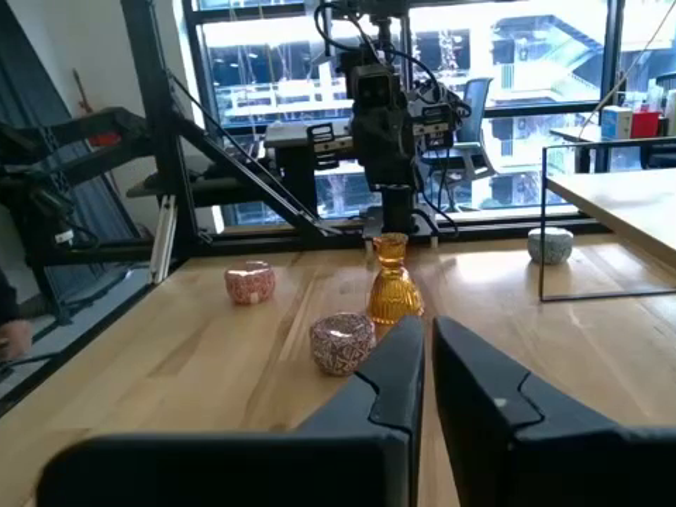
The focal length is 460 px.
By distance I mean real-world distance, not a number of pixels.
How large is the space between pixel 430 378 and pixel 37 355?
0.423m

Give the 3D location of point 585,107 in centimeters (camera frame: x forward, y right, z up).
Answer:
(328.2, 188.8, 111.7)

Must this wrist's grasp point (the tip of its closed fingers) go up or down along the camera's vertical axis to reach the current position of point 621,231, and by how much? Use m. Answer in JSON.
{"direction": "up", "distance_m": 0.035}

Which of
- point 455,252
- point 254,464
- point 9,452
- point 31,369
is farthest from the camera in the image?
point 455,252

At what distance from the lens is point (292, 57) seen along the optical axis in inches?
129.32

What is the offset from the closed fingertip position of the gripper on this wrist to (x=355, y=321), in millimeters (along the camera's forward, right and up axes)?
(331, -5, -47)

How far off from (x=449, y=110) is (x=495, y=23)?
127.70 inches

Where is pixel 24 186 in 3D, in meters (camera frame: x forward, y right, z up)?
(0.770, -0.486, 0.105)

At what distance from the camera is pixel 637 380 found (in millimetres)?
360

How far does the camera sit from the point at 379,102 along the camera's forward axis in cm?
56.7

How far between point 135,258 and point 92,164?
0.167 m

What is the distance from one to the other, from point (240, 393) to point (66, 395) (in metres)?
0.167

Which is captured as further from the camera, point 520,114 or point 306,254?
point 520,114

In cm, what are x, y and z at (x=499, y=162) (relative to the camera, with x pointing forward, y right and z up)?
(339.9, 124.6, 70.1)

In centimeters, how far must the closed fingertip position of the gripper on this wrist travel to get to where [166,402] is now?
37.6

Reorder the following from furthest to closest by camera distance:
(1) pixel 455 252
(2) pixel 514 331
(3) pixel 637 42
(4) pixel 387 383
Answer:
(3) pixel 637 42 → (1) pixel 455 252 → (2) pixel 514 331 → (4) pixel 387 383

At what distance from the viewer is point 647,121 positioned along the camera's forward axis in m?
1.973

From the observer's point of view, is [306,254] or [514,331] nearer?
[514,331]

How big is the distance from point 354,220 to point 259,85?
9.253 feet

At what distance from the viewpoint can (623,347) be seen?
1.338ft

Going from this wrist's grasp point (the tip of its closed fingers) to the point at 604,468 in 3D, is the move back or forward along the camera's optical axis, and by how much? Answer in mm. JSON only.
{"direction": "back", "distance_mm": 72}

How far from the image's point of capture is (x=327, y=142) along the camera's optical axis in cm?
57.8

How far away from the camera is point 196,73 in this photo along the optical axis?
3449 millimetres

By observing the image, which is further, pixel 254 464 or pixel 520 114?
pixel 520 114

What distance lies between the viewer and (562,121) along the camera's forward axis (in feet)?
10.848

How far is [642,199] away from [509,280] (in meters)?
0.240

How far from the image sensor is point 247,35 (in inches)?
130.20
